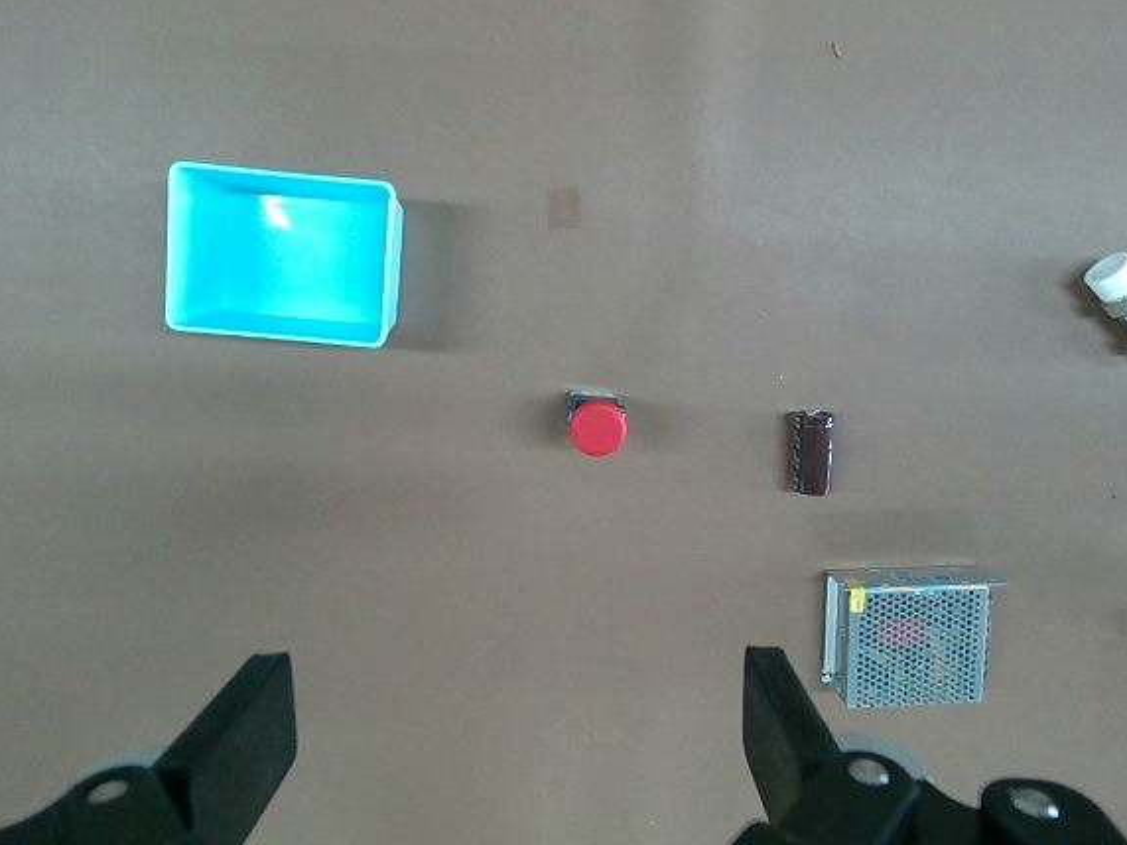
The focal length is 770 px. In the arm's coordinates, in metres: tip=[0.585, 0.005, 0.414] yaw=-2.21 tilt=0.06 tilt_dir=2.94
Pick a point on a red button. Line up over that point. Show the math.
Red button: pixel (599, 426)
Where the gripper would land: (543, 382)
Error right in the picture ≈ 0.039 m
Error up in the picture ≈ -0.020 m
Picture right, in the arm's axes = (cos(yaw), sin(yaw)) = (cos(-2.21), sin(-2.21)) = (-0.597, -0.803)
Picture up, in the arm's axes = (-sin(yaw), cos(yaw)) = (0.803, -0.597)
Move = error right · picture right + error up · picture up = 0.039 · (-0.597, -0.803) + (-0.020) · (0.803, -0.597) = (-0.039, -0.019) m
Target = tip + move = (0.585, 0.005) + (-0.039, -0.019) = (0.546, -0.014) m
Distance to move = √((-0.039)² + (-0.019)²) = 0.043 m
Already lined up (within 0.02 m)? 0.043 ≥ 0.02, so no
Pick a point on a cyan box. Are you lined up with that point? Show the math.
Cyan box: pixel (284, 324)
Where the gripper would land: (543, 382)
Error right in the picture ≈ -0.182 m
Error up in the picture ≈ 0.050 m
Picture right, in the arm's axes = (cos(yaw), sin(yaw)) = (cos(-2.21), sin(-2.21)) = (-0.597, -0.803)
Picture up, in the arm's axes = (-sin(yaw), cos(yaw)) = (0.803, -0.597)
Move = error right · picture right + error up · picture up = -0.182 · (-0.597, -0.803) + 0.050 · (0.803, -0.597) = (0.149, 0.116) m
Target = tip + move = (0.585, 0.005) + (0.149, 0.116) = (0.734, 0.121) m
Distance to move = √(0.149² + 0.116²) = 0.189 m
Lined up (within 0.02 m)? 0.189 ≥ 0.02, so no
